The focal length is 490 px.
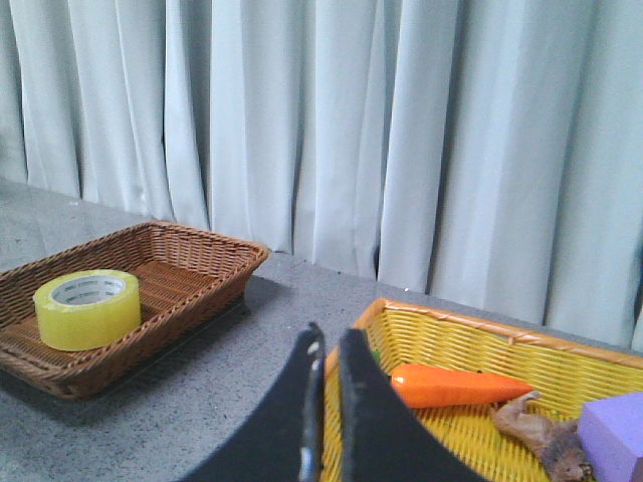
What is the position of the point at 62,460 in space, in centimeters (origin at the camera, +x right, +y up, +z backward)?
(-22.5, -19.7, -42.5)

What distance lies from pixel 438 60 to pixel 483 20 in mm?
69

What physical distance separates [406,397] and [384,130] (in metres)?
0.375

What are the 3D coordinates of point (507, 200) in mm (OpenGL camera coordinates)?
(236, 39, -638)

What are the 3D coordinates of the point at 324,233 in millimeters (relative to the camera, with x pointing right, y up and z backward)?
(-2, -5, -783)

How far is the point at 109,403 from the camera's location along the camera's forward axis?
493 millimetres

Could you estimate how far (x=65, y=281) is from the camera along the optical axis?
594mm

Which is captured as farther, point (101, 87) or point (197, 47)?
point (101, 87)

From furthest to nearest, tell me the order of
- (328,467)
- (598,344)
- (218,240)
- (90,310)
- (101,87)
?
(101,87)
(218,240)
(598,344)
(90,310)
(328,467)

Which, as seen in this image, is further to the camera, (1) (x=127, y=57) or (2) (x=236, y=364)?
(1) (x=127, y=57)

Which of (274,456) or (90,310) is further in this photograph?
(90,310)

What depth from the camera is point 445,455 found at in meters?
0.065

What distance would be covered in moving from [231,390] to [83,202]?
28.51 inches

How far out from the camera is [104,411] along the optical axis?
483 mm

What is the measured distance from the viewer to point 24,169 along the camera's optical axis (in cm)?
113.8

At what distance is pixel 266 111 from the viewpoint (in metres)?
0.779

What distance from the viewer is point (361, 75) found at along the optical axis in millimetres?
677

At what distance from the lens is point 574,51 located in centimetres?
57.3

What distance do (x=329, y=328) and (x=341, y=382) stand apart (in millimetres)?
561

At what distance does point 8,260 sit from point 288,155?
475 millimetres

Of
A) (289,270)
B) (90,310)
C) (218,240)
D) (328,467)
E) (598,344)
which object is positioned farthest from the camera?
(289,270)

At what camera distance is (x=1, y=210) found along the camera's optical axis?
992mm

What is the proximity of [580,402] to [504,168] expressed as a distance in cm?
28.4
